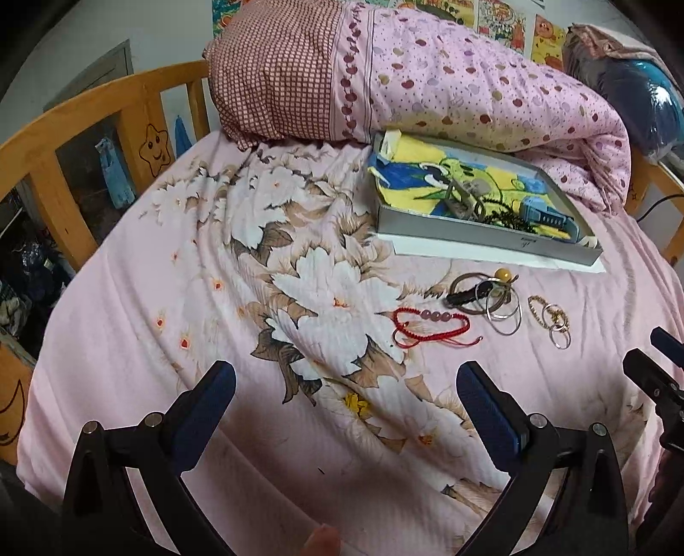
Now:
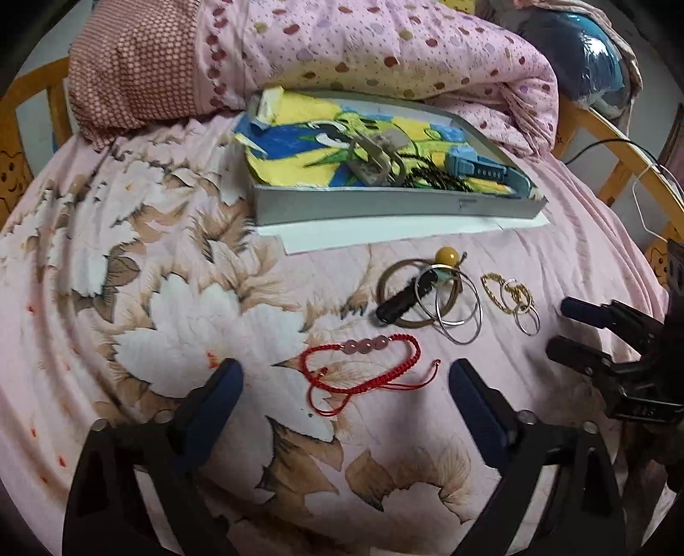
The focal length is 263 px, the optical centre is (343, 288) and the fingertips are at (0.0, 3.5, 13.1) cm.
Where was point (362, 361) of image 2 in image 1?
[431, 324]
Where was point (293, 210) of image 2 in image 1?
[403, 227]
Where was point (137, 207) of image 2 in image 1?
[287, 200]
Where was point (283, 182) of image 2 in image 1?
[399, 206]
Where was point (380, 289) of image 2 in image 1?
[452, 286]
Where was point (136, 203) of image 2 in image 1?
[286, 198]
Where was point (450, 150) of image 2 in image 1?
[524, 200]
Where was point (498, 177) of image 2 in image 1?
[558, 225]
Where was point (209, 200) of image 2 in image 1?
[346, 208]
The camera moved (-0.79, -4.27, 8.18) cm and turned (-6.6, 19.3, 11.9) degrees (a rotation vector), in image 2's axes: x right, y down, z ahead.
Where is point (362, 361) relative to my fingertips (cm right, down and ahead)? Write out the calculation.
In image 1: (431, 324)
Lens distortion: small
Corrected for the turn = (431, 324) rotated by (6.6, -19.3, -11.9) degrees = (342, 283)
Disparity in y = 283 - 361 = -78 px
Pixels from centre = 283 - 288 = -5 px
Depth = (focal length * move down - pixels from centre * move ahead) / disparity = (263 * (-4.27) - (-5) * 8.18) / (-78) = (-1123.01 - (-40.9)) / (-78) = -1082.11 / (-78) = 13.9 cm
Right of the camera = (x - centre x) * depth / focal length = (362 - 343) * 13.9 / 263 = 1.0 cm
Down from the camera = (y - centre y) * depth / focal length = (361 - 288) * 13.9 / 263 = 3.9 cm
Offset = (right, down, depth) - fingertips = (1.0, 3.9, 13.9) - (0.0, 3.5, 13.1) = (1.0, 0.4, 0.8) cm
Between the fingers? maybe
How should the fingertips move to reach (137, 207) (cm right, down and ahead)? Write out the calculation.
In image 1: (287, 200)
Lens distortion: too large to triangulate
Estimated depth ≈ 17.2 cm
Right of the camera ≈ -18.3 cm
Down from the camera ≈ -7.2 cm
Offset = (right, down, depth) - fingertips = (-18.3, -7.2, 17.2) - (0.0, 3.5, 13.1) = (-18.3, -10.7, 4.1) cm
Between the fingers? no
